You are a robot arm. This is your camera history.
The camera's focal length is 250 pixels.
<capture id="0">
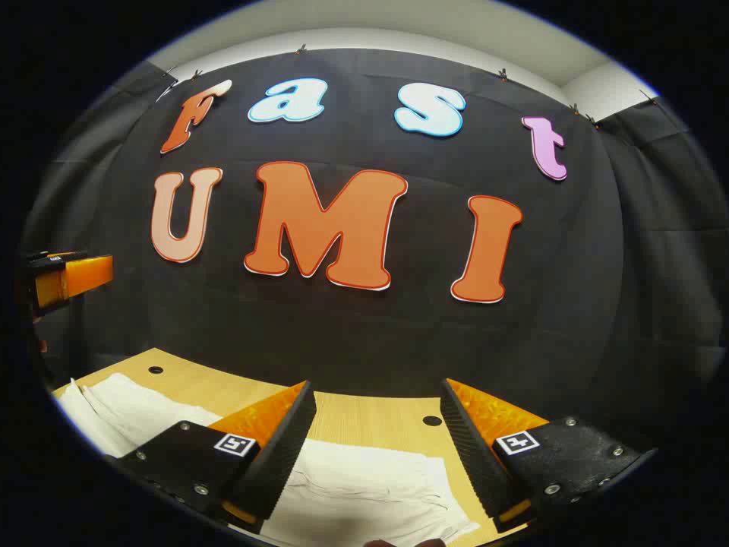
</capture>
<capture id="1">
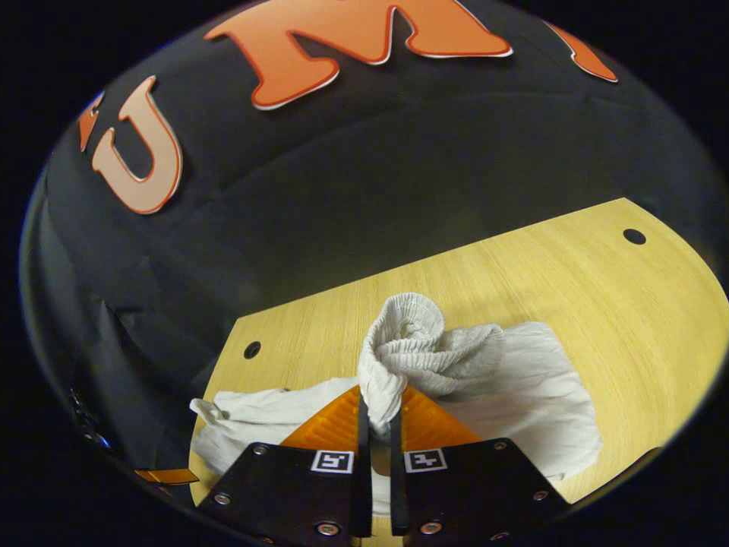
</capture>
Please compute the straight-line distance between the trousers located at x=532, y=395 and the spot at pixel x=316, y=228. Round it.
40 cm.

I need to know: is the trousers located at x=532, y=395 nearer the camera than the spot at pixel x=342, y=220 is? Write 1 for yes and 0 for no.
1

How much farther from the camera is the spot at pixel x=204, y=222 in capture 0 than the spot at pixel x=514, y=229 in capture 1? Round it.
15 cm.

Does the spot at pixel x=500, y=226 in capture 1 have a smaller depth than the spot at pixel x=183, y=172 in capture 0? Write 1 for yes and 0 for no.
1

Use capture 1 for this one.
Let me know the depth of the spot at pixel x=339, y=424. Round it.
9 cm.

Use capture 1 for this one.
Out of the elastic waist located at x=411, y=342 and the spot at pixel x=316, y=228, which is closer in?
The elastic waist located at x=411, y=342.

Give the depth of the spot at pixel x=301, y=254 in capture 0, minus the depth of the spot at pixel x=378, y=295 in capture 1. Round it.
16 cm.

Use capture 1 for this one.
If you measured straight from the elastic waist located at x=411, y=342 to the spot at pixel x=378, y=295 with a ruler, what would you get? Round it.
25 cm.

